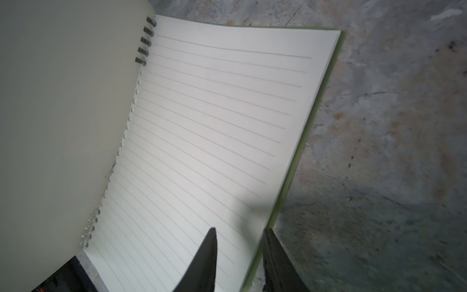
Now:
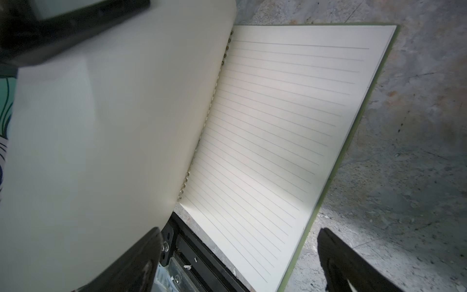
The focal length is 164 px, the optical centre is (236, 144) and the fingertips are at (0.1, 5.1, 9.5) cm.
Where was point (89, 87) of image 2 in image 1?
out of view
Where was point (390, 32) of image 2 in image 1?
[334, 40]
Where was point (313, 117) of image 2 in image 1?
[248, 142]
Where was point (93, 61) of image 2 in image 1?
out of view
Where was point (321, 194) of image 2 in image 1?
[257, 252]
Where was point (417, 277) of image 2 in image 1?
out of view
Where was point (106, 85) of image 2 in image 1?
out of view
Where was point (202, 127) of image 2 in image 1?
[119, 147]
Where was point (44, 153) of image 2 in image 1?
out of view
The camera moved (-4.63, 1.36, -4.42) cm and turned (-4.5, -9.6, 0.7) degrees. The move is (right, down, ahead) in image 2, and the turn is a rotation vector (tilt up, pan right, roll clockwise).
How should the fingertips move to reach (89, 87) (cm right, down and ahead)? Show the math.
Same point in image 1: out of view, so can't triangulate
Estimated depth ≈ 9.8 cm
Right of the camera ≈ -8.9 cm
Down from the camera ≈ -3.2 cm
Offset = (right, down, depth) - fingertips = (-8.9, -3.2, 9.8) - (0.1, 5.1, 9.5) = (-9.0, -8.3, 0.3) cm
Between the fingers? no
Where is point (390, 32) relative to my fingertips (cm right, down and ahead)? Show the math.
Same point in image 1: (334, 40)
Lens distortion: small
Corrected for the turn = (334, 40) rotated by (4.5, 9.6, -0.7) degrees = (382, 4)
Disparity in y = 4 - 32 = -28 px
Pixels from centre = 4 - 144 = -140 px
Depth = (focal length * move down - pixels from centre * move ahead) / disparity = (164 * 1.36 - (-140) * (-4.42)) / (-28) = (223.04 - 618.8) / (-28) = -395.76 / (-28) = 14.1 cm
Right of the camera ≈ 13.2 cm
Down from the camera ≈ -9.0 cm
Offset = (right, down, depth) - fingertips = (13.2, -9.0, 14.1) - (0.1, 5.1, 9.5) = (13.1, -14.1, 4.6) cm
Between the fingers? no
